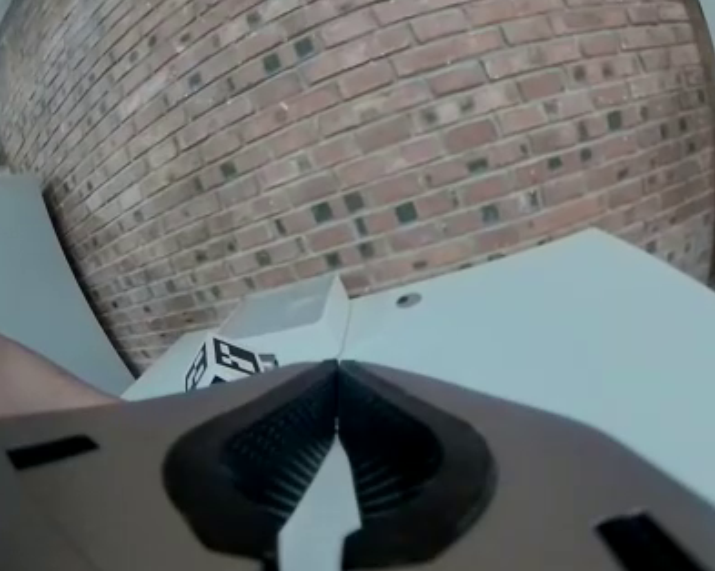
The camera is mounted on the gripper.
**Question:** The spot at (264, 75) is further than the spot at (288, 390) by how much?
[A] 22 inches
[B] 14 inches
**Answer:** B

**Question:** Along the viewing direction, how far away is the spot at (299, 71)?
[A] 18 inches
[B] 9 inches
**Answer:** A

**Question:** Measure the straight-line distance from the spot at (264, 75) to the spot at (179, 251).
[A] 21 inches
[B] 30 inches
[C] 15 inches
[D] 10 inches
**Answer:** A

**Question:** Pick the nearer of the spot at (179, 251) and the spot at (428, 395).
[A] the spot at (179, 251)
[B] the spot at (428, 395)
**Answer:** B

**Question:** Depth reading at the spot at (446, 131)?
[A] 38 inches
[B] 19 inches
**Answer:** B

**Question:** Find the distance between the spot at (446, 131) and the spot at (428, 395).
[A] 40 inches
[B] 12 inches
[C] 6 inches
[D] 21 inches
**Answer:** D

